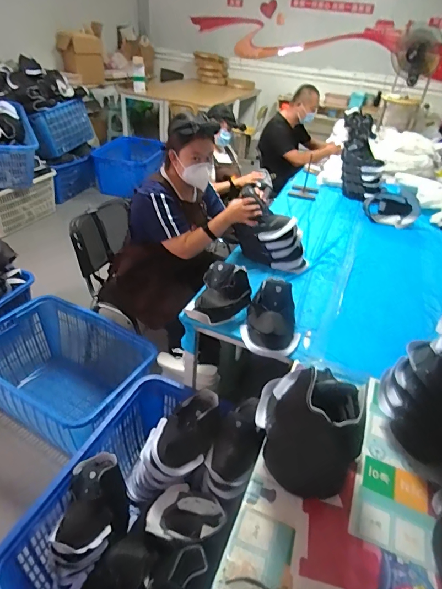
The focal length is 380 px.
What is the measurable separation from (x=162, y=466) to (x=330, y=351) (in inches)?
27.37

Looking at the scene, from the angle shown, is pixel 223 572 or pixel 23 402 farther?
pixel 23 402

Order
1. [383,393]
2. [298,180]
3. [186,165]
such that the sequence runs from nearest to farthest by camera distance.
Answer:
[383,393], [186,165], [298,180]

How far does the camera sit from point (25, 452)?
1.716 meters

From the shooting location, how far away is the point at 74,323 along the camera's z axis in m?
1.948

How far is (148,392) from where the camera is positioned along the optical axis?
1509 mm

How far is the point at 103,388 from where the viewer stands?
1.937 meters

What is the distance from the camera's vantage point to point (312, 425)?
77.4 centimetres

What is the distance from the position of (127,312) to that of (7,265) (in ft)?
2.309

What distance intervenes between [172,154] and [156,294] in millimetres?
634

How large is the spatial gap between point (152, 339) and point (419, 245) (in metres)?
1.468

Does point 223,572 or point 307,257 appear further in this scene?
point 307,257

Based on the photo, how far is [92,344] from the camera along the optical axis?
1960 millimetres

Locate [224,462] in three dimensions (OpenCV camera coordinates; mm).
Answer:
(12, 560, 1273)

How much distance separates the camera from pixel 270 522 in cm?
80.8

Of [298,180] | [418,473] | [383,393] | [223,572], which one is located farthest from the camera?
[298,180]

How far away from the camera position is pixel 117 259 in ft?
6.093

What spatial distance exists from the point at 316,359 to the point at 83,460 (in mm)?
827

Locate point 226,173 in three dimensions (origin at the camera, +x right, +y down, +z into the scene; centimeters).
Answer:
(3.5, -79.8, 252.3)

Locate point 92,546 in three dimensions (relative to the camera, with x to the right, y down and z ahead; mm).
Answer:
(-385, 754, 1145)

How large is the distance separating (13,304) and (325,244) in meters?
1.608

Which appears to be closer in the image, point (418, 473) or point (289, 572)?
point (289, 572)

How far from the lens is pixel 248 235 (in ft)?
5.171
